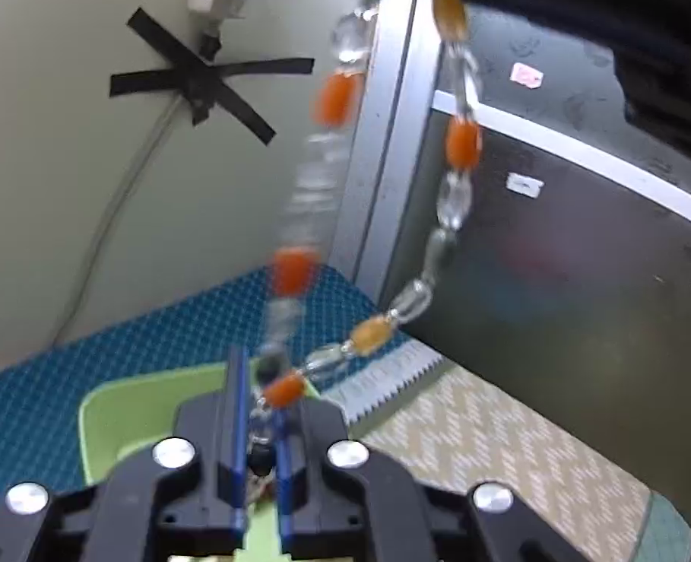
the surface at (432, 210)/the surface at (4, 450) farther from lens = surface at (432, 210)
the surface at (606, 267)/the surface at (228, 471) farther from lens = surface at (606, 267)
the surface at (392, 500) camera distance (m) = 0.066
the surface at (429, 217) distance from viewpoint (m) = 0.580
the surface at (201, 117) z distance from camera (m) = 0.377
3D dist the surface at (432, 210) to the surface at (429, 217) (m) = 0.010
